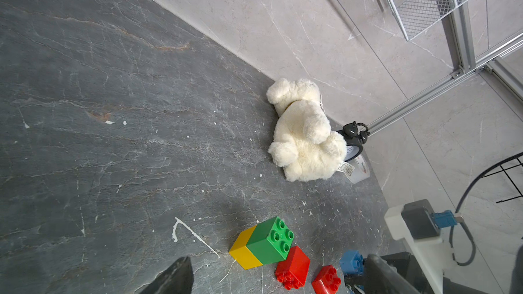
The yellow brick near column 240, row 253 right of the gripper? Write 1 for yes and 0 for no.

0

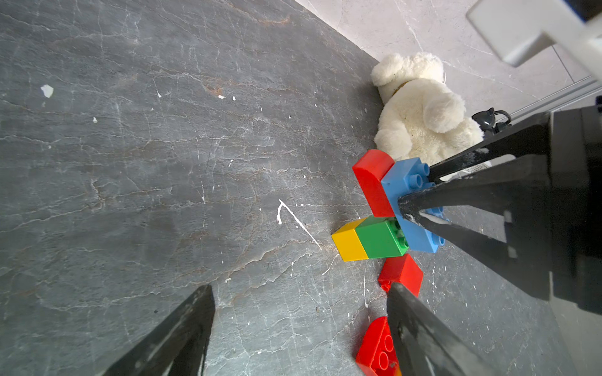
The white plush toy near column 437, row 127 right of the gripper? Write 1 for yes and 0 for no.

1

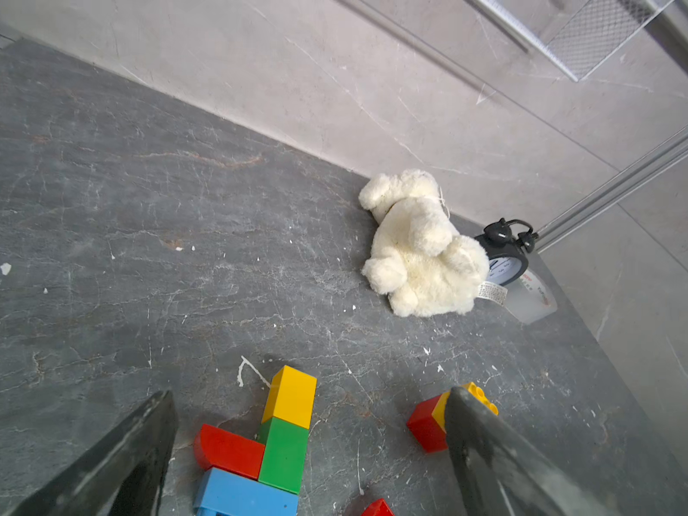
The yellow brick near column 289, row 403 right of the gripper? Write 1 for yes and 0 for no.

0

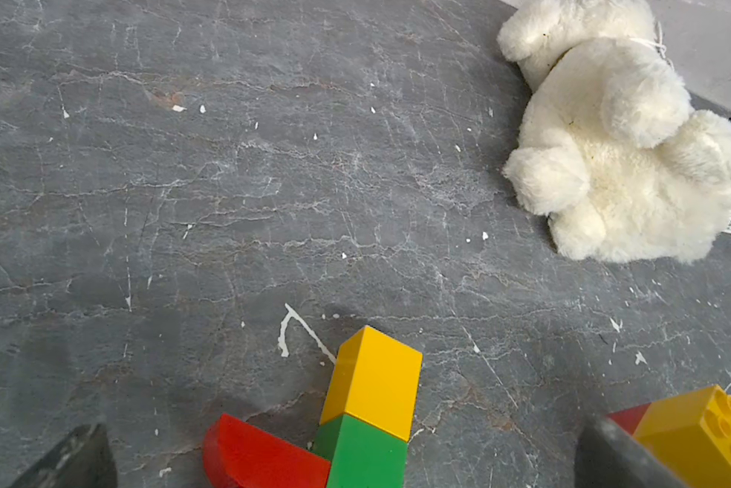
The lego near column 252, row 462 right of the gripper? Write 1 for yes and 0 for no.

0

